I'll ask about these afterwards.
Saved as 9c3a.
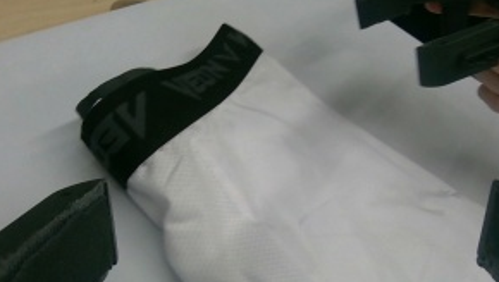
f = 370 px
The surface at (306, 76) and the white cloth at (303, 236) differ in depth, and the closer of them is the white cloth at (303, 236).
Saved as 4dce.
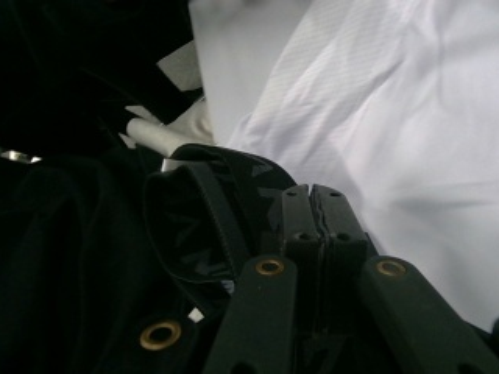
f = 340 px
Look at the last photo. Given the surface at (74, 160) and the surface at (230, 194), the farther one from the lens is the surface at (74, 160).
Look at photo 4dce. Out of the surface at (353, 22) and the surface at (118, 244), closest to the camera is the surface at (353, 22).
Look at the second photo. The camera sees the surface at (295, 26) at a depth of 218 mm.
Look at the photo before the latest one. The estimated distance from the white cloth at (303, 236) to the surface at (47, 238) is 174 mm.
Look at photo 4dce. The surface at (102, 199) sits 296 mm from the camera.
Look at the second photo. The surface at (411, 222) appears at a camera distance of 134 mm.
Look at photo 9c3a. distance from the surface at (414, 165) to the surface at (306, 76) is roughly 117 mm
